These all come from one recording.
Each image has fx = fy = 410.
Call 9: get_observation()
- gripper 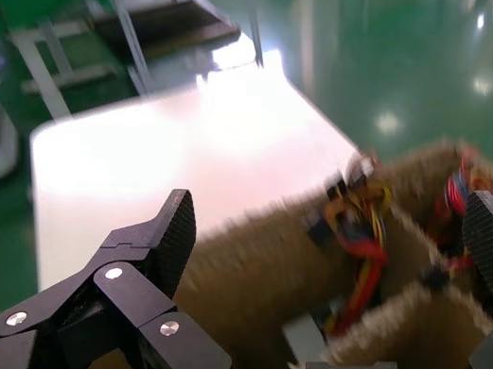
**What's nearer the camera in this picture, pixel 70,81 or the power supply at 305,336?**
the power supply at 305,336

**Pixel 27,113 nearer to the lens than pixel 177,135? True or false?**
false

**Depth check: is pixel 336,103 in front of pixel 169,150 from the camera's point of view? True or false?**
false

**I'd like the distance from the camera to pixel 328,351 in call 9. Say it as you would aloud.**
twenty-seven centimetres

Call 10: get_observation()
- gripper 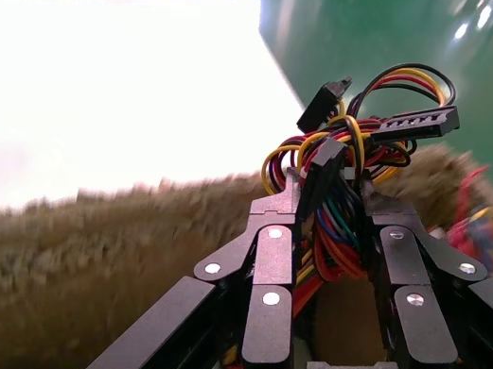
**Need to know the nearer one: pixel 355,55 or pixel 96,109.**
pixel 96,109

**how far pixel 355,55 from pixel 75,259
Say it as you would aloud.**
two hundred seven centimetres

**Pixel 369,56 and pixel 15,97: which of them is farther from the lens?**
pixel 369,56

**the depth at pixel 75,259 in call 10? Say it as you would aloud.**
nineteen centimetres

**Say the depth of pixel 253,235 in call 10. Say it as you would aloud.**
eleven centimetres

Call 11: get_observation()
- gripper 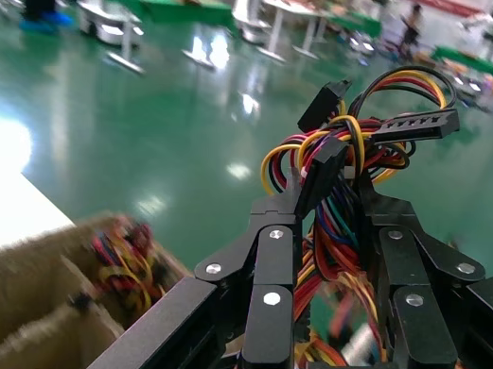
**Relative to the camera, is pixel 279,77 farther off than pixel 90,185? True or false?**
true

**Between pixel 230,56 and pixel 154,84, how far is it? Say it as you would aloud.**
one hundred forty-seven centimetres

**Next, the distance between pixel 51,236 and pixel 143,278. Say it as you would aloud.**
thirteen centimetres

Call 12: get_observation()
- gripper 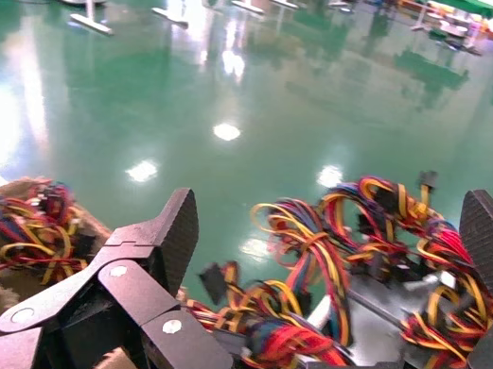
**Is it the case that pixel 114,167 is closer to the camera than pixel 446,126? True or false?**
true

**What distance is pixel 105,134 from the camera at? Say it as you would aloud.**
two hundred thirty-three centimetres

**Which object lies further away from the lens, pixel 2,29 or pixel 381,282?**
pixel 2,29

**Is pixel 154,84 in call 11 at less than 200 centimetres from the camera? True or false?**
false

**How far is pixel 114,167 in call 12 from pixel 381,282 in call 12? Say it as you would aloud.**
one hundred ninety-one centimetres

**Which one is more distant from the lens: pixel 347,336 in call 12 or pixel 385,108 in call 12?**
pixel 385,108 in call 12

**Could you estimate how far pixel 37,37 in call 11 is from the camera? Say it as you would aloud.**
four hundred five centimetres

